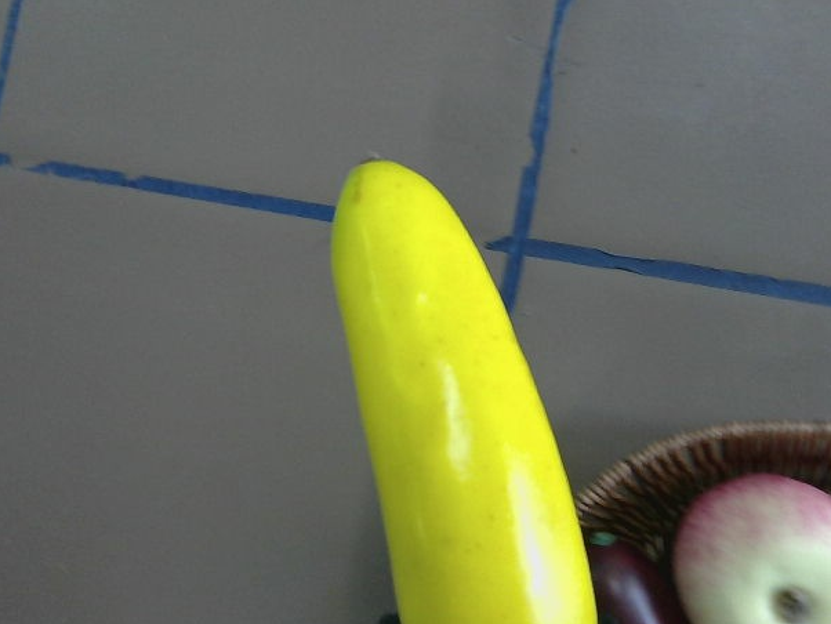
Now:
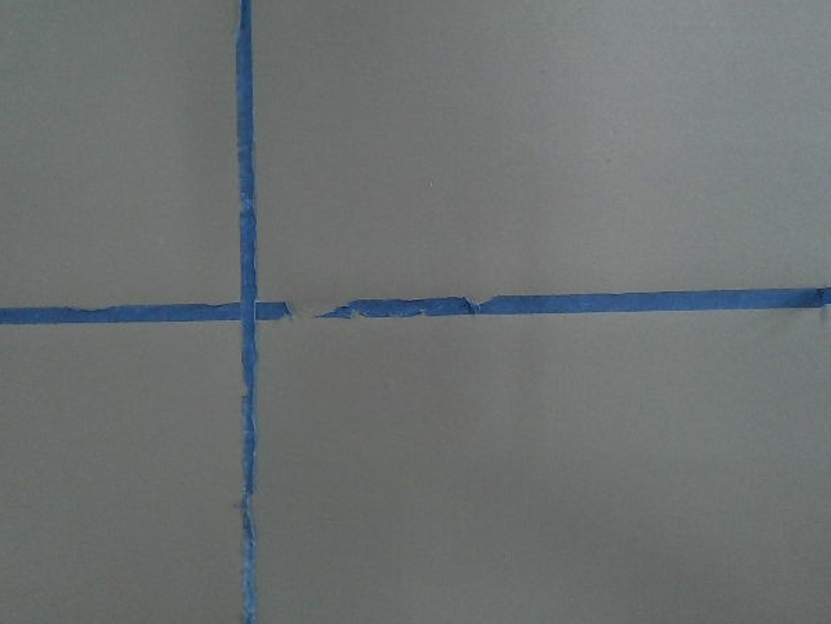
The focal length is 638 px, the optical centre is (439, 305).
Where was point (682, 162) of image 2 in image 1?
[298, 95]
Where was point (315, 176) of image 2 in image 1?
[53, 64]
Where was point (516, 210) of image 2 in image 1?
[177, 113]
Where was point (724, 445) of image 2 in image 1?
[271, 327]
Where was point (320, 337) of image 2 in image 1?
[26, 187]
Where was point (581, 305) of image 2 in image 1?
[201, 196]
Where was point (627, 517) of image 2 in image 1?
[191, 369]
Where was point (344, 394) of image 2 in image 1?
[30, 234]
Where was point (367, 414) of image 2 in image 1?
[41, 253]
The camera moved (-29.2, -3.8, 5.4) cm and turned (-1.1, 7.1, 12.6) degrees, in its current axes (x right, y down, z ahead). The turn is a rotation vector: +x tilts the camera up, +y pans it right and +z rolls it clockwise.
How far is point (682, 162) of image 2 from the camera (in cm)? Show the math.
Same point in image 1: (298, 95)
Lens distortion: small
Corrected for the turn = (298, 95) rotated by (1.1, -7.1, -12.6) degrees = (165, 119)
Disparity in x = 165 - 682 = -517 px
Pixels from centre = 165 - 439 = -274 px
Depth = (focal length * move right - pixels from centre * move ahead) / disparity = (638 * (-29.2) - (-274) * 5.4) / (-517) = (-18629.6 - (-1479.6)) / (-517) = -17150 / (-517) = 33.2 cm
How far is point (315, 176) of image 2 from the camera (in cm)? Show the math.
Same point in image 1: (53, 64)
Lens distortion: small
Corrected for the turn = (53, 64) rotated by (1.1, -7.1, -12.6) degrees = (-118, 135)
Disparity in x = -118 - 315 = -433 px
Pixels from centre = -118 - 439 = -557 px
Depth = (focal length * move right - pixels from centre * move ahead) / disparity = (638 * (-29.2) - (-557) * 5.4) / (-433) = (-18629.6 - (-3007.8)) / (-433) = -15621.8 / (-433) = 36.1 cm
